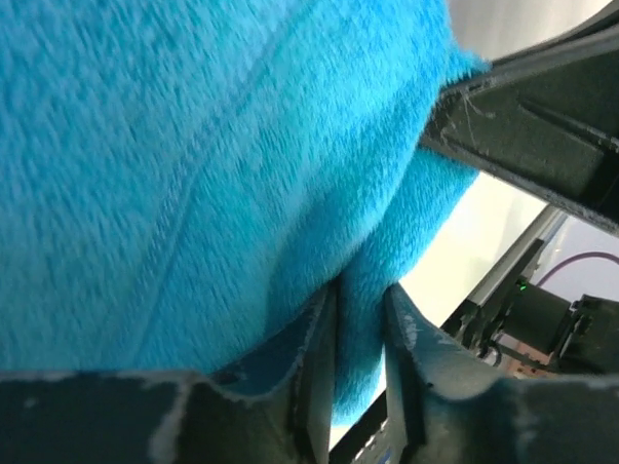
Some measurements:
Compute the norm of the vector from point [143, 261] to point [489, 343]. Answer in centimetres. 40.7 cm
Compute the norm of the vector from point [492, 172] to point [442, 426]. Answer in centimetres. 10.6 cm
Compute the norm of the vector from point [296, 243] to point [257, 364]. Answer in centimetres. 4.6 cm
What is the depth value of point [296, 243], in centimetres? 12.1 cm
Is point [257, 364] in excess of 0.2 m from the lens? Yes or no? no
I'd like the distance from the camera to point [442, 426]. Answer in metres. 0.045 m
